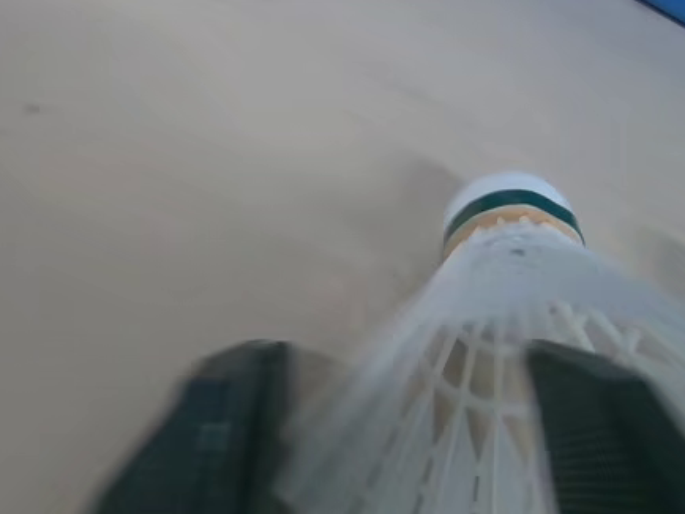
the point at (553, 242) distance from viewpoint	0.144 m
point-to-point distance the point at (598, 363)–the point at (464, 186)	0.084 m
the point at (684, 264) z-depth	0.174 m
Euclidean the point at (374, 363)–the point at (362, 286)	0.017 m
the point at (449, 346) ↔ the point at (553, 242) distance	0.037 m
